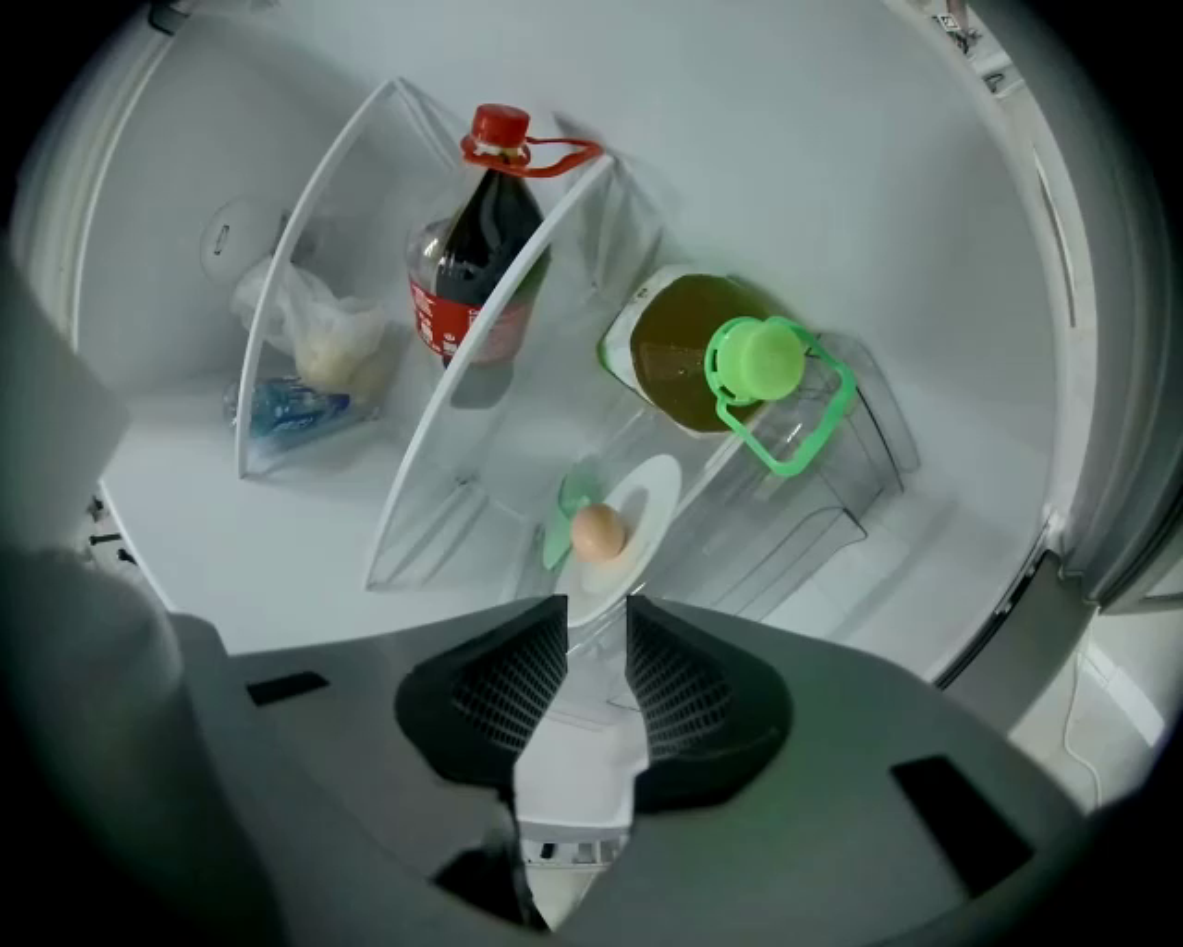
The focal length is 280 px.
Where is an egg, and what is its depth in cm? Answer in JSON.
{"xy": [597, 528], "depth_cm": 19.4}
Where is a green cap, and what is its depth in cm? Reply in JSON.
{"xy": [762, 356], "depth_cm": 9.1}
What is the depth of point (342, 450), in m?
0.332
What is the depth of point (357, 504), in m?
0.293
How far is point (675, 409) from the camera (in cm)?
15.1
